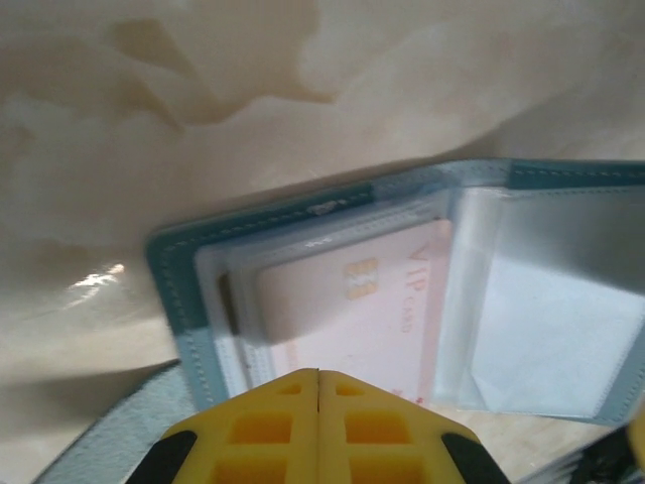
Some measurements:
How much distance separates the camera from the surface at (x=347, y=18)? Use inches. The depth is 3 in.
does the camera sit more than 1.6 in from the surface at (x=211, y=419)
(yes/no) Yes.
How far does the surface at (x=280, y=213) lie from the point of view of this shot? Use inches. The depth is 4 in.
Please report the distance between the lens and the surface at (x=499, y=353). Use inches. About 5 in from the camera.
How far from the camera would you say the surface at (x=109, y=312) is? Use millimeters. Around 95 mm.
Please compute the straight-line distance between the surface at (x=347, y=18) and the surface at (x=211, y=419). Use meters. Straight line: 0.08 m.
